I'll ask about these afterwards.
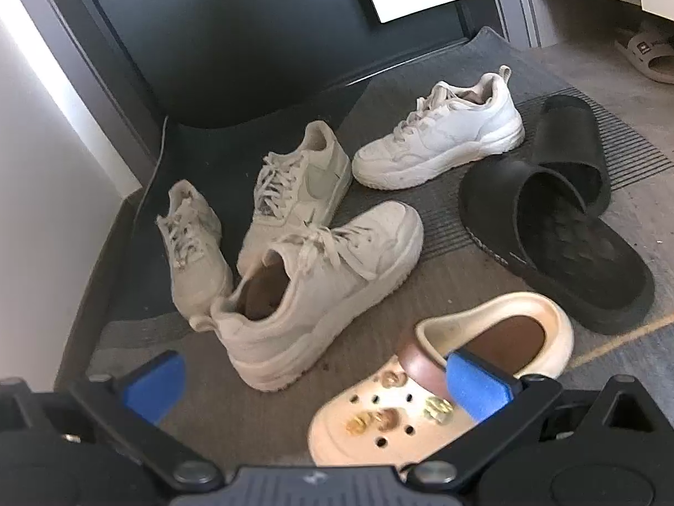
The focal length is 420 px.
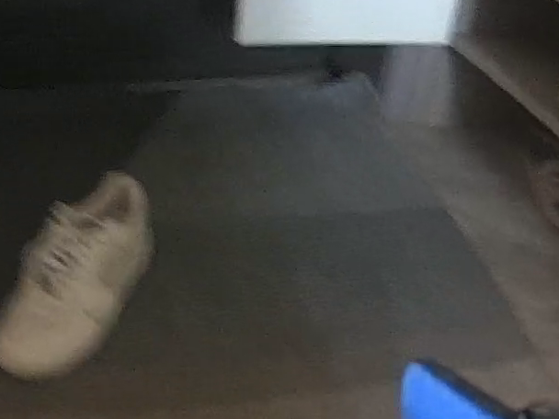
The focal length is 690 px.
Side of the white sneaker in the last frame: left.
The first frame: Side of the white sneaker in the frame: right.
